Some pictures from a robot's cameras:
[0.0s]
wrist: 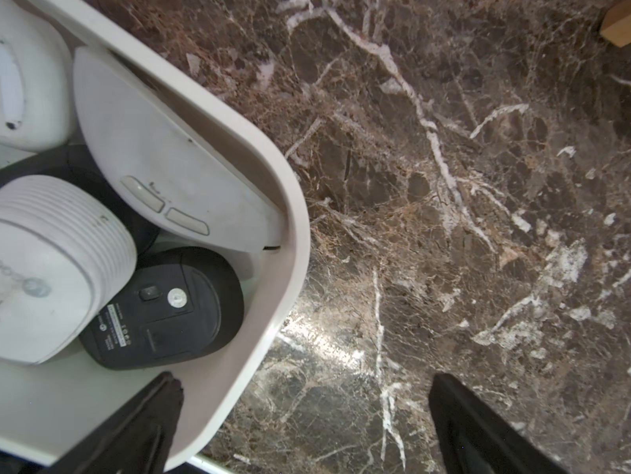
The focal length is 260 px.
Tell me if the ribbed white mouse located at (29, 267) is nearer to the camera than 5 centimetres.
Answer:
No.
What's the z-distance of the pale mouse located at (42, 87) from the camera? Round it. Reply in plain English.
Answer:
About 11 centimetres from the camera.
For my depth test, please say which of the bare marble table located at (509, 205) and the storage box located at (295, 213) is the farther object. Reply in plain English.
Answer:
That's the bare marble table.
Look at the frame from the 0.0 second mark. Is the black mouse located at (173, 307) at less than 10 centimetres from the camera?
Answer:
No.
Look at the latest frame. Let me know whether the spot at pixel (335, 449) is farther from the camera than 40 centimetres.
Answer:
No.
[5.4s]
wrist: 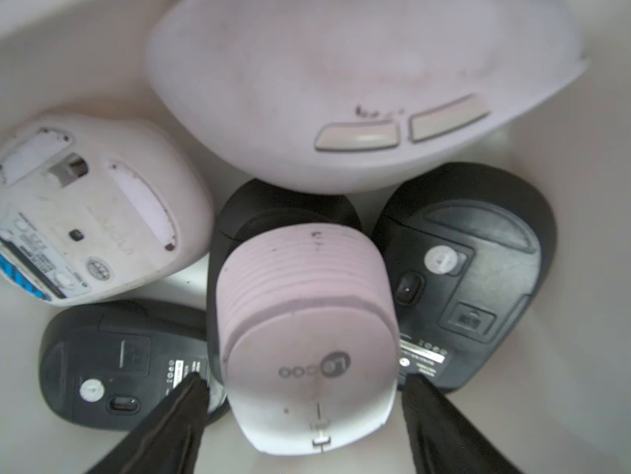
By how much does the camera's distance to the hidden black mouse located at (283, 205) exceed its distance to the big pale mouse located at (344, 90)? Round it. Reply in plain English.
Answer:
That's about 3 centimetres.
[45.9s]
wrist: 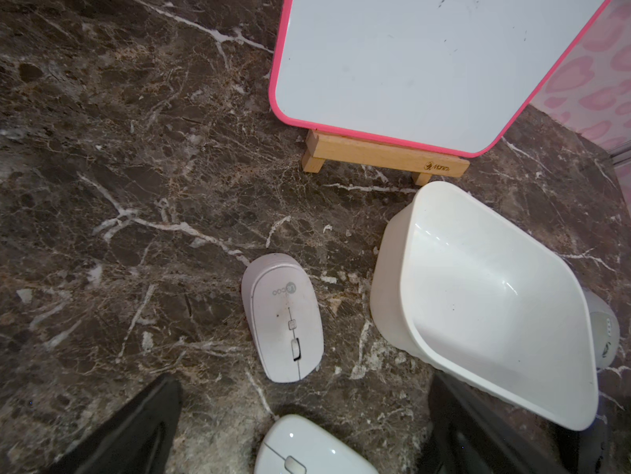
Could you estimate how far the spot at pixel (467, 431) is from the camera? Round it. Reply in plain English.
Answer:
8 centimetres, roughly.
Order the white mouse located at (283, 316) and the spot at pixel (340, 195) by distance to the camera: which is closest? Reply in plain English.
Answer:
The white mouse located at (283, 316).
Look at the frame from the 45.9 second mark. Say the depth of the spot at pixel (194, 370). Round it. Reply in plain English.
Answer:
I'd estimate 20 centimetres.
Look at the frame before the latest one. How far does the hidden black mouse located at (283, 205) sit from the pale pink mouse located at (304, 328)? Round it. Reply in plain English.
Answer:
Roughly 4 centimetres.
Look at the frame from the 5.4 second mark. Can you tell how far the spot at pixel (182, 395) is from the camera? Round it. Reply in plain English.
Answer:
About 8 centimetres.
